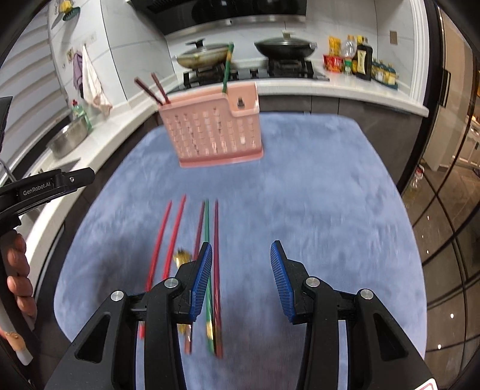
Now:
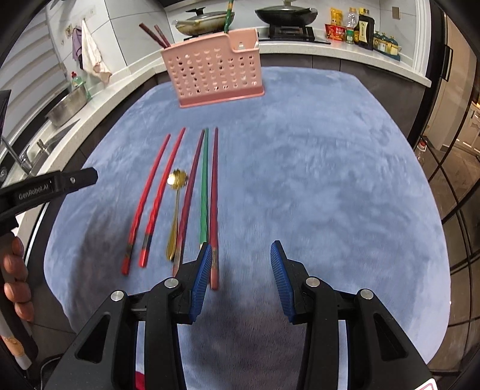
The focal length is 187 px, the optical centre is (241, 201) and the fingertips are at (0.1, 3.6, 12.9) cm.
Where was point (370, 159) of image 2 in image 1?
[361, 235]
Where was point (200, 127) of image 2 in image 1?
[200, 196]
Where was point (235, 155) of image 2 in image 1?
[235, 236]
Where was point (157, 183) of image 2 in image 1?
[163, 258]
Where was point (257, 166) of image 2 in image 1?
[255, 249]
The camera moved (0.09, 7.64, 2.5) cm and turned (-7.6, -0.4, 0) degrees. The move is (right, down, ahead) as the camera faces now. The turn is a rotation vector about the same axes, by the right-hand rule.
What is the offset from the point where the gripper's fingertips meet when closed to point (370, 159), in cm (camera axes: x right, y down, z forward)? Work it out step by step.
Same point in image 1: (361, 235)
Lens distortion: too large to triangulate
Estimated depth ≈ 20.8 cm
Right of the camera ≈ 17.8 cm
Down from the camera ≈ -5.8 cm
From the fingertips = (right, down, depth) - fingertips = (17.8, -5.8, 20.8) - (0.1, 3.6, 12.9) = (17.7, -9.4, 7.9) cm
Would the fingertips close on that exact spot? no
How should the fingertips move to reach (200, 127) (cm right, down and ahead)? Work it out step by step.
Same point in image 1: (200, 196)
Lens distortion: too large to triangulate
Estimated depth ≈ 29.8 cm
Right of the camera ≈ -7.1 cm
Down from the camera ≈ -12.9 cm
From the fingertips = (right, down, depth) - fingertips = (-7.1, -12.9, 29.8) - (0.1, 3.6, 12.9) = (-7.2, -16.5, 16.9) cm
Would the fingertips close on that exact spot? no
